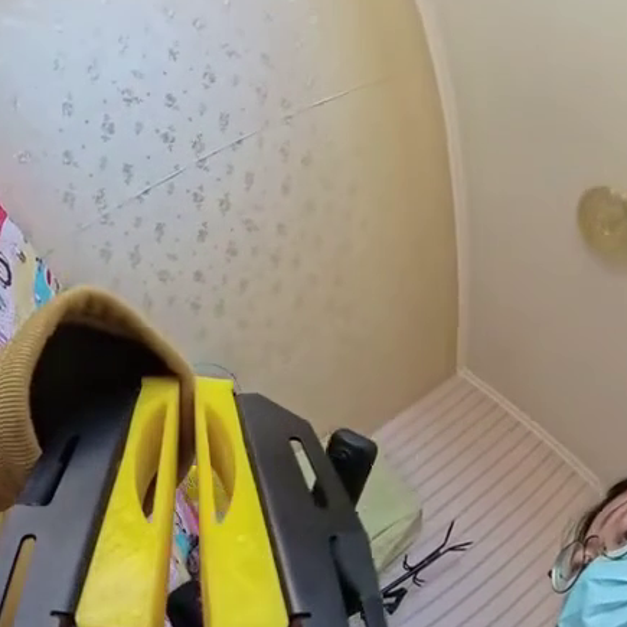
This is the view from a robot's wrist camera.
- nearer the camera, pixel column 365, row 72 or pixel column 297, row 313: pixel column 365, row 72
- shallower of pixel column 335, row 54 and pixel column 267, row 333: pixel column 335, row 54
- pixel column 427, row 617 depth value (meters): 2.0
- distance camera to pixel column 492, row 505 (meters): 2.5
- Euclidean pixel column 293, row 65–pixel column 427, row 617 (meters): 3.0
